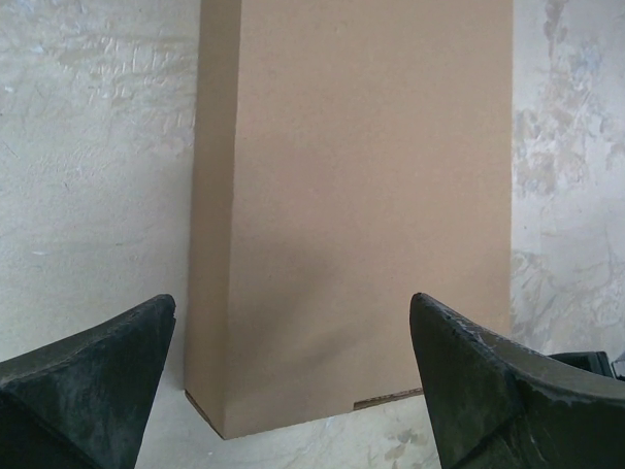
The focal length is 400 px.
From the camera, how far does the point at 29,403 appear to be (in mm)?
71

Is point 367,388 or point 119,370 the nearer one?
point 119,370

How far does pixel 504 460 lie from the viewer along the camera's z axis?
78 mm

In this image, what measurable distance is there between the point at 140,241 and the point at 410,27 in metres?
0.17

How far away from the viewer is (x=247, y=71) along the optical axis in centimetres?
15.7

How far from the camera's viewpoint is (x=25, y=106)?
6.66 inches

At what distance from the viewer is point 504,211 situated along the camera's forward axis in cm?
24.3

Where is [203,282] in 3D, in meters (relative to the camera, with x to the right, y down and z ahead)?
(-0.049, 0.022, 0.181)

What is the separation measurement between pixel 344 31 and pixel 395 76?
33mm

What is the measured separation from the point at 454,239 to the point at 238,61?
0.14m

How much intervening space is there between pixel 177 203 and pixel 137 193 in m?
0.02

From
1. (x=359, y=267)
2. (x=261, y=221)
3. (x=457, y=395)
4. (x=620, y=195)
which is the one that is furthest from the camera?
(x=620, y=195)

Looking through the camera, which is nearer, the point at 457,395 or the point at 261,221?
the point at 457,395

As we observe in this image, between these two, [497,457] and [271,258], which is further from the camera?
[271,258]

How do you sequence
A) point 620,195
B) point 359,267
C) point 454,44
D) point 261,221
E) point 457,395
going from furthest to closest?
point 620,195
point 454,44
point 359,267
point 261,221
point 457,395

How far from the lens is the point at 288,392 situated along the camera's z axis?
0.16 metres

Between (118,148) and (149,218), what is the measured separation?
3.5 centimetres

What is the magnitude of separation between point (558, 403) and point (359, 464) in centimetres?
23.7

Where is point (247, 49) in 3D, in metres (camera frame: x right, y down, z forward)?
(-0.026, -0.072, 0.157)

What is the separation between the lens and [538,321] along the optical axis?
0.38 meters

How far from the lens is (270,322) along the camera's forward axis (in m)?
0.16

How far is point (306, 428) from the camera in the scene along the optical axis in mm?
240

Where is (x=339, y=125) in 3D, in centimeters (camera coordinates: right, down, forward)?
(1.2, -4.8, 17.8)
